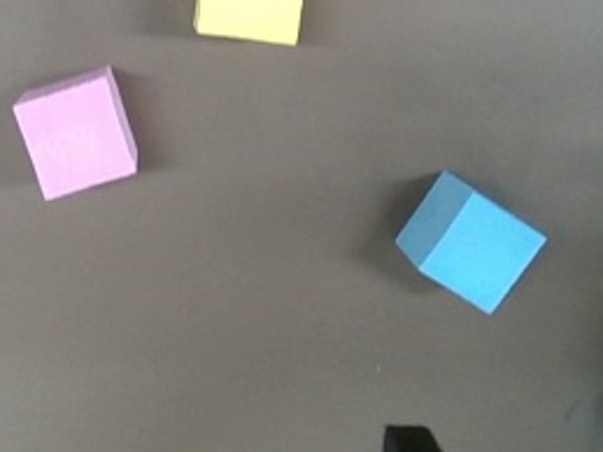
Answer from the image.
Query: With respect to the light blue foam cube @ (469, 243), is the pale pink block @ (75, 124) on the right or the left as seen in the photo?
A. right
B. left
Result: B.
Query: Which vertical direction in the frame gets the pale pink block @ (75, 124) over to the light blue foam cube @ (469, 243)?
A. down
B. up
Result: A.
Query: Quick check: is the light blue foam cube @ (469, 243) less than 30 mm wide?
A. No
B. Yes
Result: A.
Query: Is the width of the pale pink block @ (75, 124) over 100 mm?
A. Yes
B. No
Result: B.
